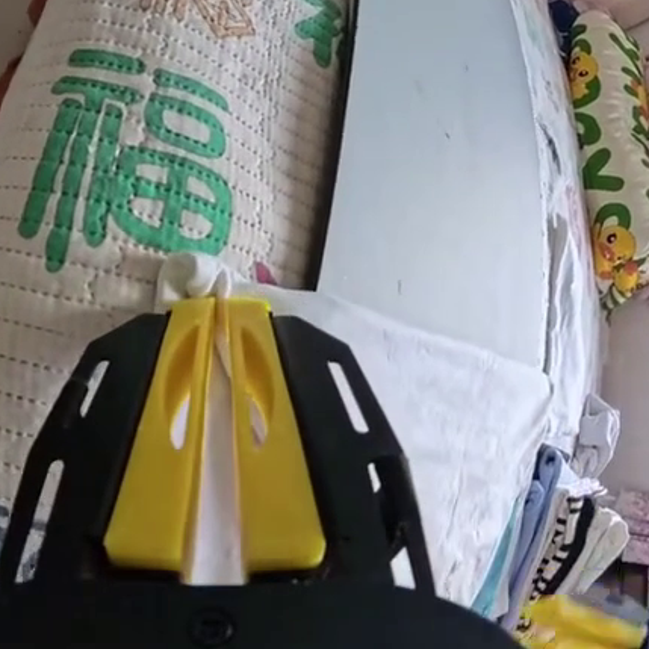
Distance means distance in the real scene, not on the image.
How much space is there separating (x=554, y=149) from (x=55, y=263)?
108.0 cm

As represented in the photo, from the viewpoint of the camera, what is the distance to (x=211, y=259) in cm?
19.6

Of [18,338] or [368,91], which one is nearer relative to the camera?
[18,338]

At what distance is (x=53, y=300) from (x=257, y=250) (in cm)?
11.7

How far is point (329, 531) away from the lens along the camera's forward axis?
68 mm

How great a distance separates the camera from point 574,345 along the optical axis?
2.847 ft

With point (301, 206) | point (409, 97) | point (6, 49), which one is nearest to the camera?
point (301, 206)

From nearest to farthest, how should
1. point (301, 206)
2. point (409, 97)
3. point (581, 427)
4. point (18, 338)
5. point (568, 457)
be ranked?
point (18, 338) < point (301, 206) < point (409, 97) < point (568, 457) < point (581, 427)

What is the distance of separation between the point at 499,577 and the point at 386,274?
1.702ft

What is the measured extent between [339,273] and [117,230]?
143 mm

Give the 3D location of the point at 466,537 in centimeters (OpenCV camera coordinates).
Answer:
(17.0, 23.7, 44.5)

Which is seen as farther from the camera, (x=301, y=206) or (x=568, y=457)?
(x=568, y=457)

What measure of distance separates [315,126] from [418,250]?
13.0 centimetres

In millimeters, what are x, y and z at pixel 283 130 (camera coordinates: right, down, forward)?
(-23, -129, 267)

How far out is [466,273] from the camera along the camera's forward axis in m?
0.423

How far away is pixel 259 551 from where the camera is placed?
0.208ft

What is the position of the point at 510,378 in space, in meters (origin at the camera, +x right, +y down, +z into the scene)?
(0.234, 0.068, 0.514)

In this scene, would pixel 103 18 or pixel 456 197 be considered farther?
pixel 456 197

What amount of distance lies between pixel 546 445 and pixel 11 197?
35.21 inches

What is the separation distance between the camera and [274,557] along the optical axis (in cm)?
6.3

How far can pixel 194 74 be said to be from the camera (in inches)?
8.27

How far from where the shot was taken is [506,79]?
2.091ft

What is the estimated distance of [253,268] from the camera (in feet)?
0.775
